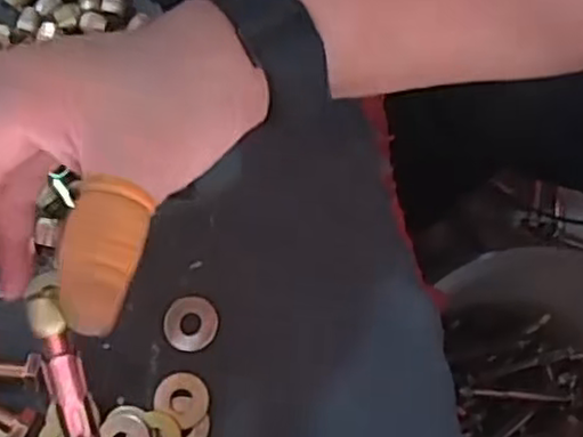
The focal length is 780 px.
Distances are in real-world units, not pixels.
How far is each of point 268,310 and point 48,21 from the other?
18.4cm

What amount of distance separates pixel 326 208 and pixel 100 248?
14.5cm

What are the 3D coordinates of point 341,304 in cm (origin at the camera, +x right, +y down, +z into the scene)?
(2.2, 3.8, 34.1)

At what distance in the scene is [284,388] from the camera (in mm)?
343

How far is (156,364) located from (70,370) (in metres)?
0.107

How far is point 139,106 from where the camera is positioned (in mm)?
238

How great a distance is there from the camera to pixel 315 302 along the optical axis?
13.46 inches

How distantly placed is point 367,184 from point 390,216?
0.019 m

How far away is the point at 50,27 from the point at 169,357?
0.578 feet

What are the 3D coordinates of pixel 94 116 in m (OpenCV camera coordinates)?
(-0.059, -0.030, 0.235)

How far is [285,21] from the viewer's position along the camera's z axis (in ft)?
0.855

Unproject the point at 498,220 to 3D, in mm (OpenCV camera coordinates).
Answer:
(228, 4, 854)

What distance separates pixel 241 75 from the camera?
0.260 metres

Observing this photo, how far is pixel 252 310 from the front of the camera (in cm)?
34.5

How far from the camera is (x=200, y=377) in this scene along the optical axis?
0.341 meters

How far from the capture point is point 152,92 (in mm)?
241

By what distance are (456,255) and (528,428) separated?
0.188m

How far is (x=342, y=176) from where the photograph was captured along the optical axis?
0.363 metres
